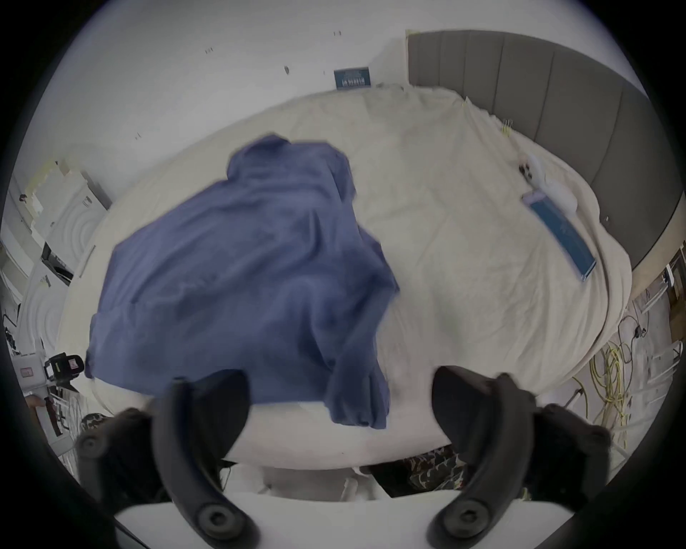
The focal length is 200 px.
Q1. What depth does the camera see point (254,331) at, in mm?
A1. 202 millimeters

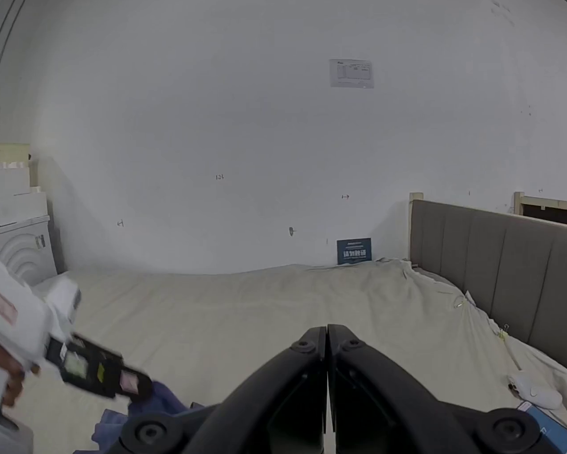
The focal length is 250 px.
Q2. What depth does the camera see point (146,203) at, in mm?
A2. 1251 millimeters

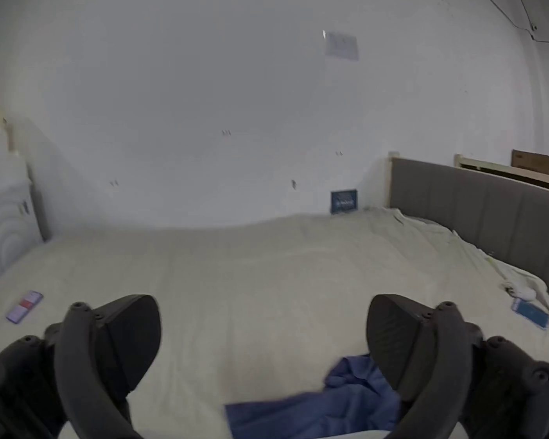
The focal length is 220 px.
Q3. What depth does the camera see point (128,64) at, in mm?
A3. 772 millimeters

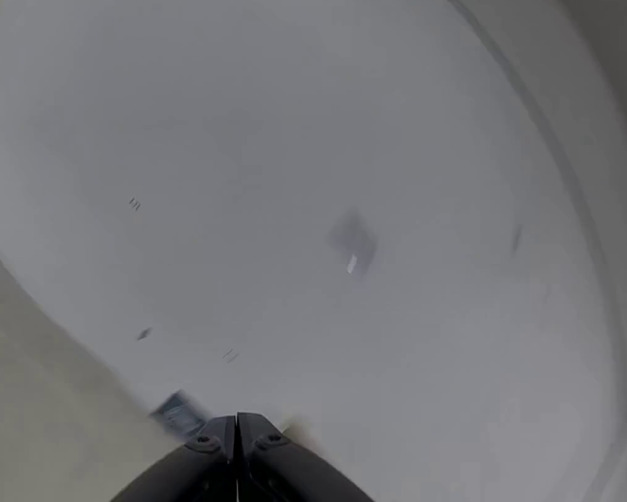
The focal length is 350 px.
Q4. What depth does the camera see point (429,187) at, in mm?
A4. 1572 millimeters

